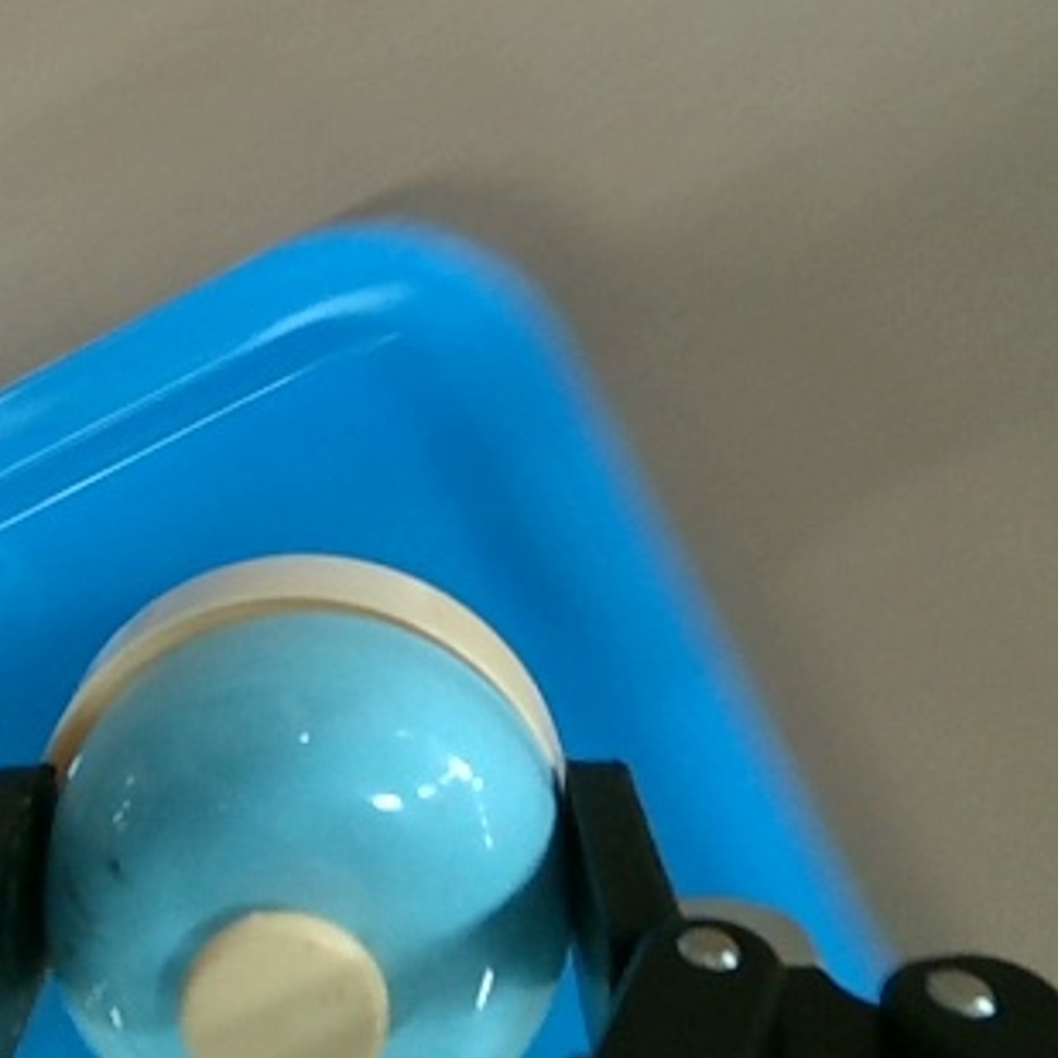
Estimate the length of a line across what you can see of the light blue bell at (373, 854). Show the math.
Real span ≈ 5.2 cm
Edges: (49, 854), (556, 854)
Apparent span = 556 - 49 = 507 px
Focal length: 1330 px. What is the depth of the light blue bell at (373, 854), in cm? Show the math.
Distance from the camera = focal length · real span / apparent span = 1330 · 5.2 / 507 = 13.6 cm
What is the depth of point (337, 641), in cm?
13.7
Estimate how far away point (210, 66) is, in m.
0.250
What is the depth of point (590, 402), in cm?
25.8
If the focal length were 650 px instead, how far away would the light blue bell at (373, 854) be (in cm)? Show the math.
Distance from the camera = focal length · real span / apparent span = 650 · 5.2 / 507 = 6.7 cm
